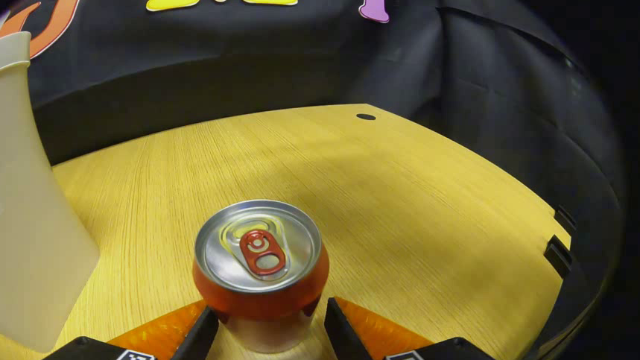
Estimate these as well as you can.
- The point at <404, 191> — depth? Report lengths in centimeters.
- 31.2 cm
- Find out if the point at <250, 239> is farther than 4.6 cm from the camera
Reply YES or NO.
- YES
- When you look at this picture and think about how far things are from the camera, which would you say is nearer, the point at <103, 68> or the point at <352, 320>?
- the point at <352, 320>
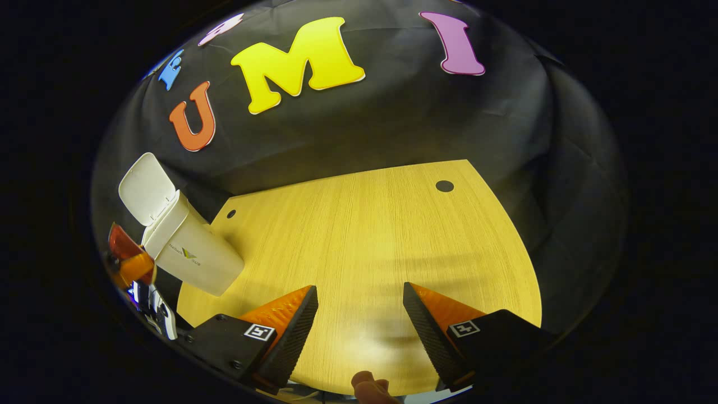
- The point at <236, 206> — depth? Report lengths in centimeters.
- 70.0 cm
- Find out if the point at <229, 212> is farther than 50 cm from the camera
Reply YES or NO.
- YES
- When you look at this picture and think about how far things are from the camera, which would you say is nearer, the point at <357, 195> or the point at <332, 280>?
- the point at <332, 280>
